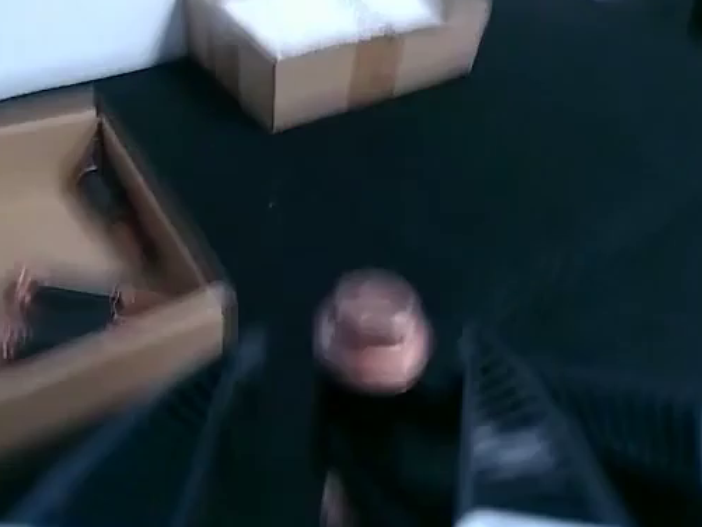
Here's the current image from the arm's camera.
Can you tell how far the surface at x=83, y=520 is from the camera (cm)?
8.0 centimeters
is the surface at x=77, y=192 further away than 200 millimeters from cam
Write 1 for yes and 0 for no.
1
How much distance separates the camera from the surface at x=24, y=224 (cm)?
30.0 centimeters
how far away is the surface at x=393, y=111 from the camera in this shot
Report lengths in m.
0.400 meters
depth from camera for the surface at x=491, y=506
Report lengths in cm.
7.4 centimeters
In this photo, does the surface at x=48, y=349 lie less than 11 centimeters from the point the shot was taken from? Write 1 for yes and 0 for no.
0
